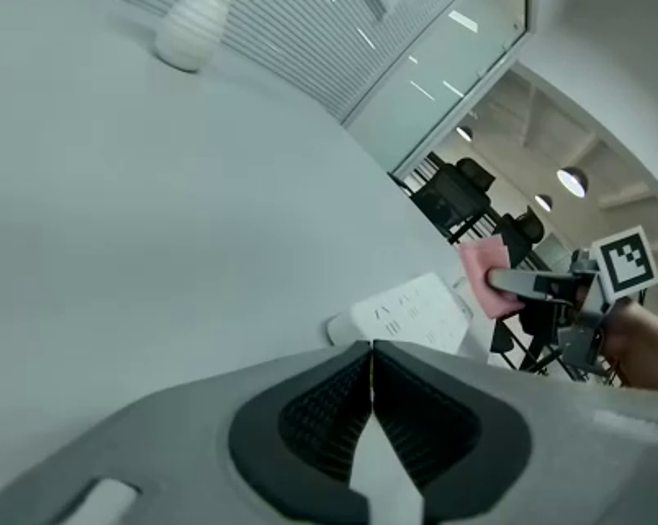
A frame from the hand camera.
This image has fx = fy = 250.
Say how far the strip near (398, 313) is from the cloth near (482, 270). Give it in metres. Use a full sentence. From the strip near (398, 313) to the cloth near (482, 270) it is 0.15 m.
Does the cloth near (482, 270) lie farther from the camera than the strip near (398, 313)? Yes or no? yes
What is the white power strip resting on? the white table
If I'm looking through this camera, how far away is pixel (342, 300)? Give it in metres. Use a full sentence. Pixel (342, 300) lies at roughly 0.22 m from the camera.
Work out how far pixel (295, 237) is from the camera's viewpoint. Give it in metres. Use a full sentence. Relative to the camera, pixel (295, 237) sits at a depth of 0.24 m.
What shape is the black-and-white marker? The marker is square.
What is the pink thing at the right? a piece of cloth or sponge
